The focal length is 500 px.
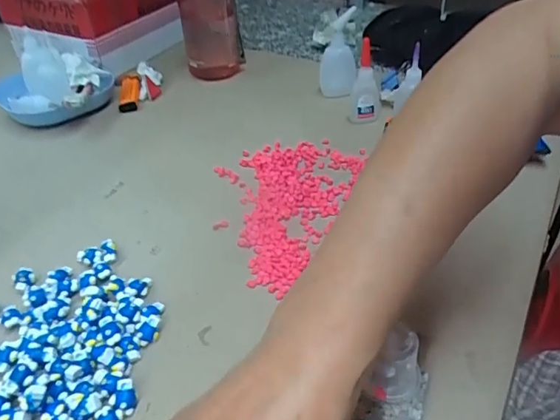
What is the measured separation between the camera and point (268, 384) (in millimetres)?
214

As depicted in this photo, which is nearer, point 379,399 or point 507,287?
point 379,399

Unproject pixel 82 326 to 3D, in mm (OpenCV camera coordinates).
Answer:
(-142, 84, 364)

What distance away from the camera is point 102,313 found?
1.233ft

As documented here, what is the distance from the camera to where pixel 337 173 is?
52.6 centimetres

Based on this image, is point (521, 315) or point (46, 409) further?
point (521, 315)

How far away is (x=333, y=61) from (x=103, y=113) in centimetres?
30.5

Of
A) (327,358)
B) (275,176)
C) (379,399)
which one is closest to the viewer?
(327,358)

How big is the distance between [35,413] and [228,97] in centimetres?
49.0

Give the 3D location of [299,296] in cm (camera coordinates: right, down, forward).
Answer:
(0.9, 4.1, 24.0)

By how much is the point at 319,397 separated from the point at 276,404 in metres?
0.02

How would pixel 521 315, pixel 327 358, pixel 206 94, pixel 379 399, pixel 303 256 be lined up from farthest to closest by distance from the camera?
pixel 206 94 → pixel 303 256 → pixel 521 315 → pixel 379 399 → pixel 327 358

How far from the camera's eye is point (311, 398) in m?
0.21

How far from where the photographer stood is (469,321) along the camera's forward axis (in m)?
0.37

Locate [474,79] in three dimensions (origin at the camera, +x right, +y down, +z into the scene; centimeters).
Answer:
(10.6, -7.1, 27.5)

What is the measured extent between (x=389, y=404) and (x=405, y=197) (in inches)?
5.28

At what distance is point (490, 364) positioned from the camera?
1.127ft

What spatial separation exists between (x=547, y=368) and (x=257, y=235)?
282mm

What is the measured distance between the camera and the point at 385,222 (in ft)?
0.79

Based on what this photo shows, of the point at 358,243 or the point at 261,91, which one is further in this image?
the point at 261,91

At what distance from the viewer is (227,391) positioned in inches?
8.82

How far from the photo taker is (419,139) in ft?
0.86

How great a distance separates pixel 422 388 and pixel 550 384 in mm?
190
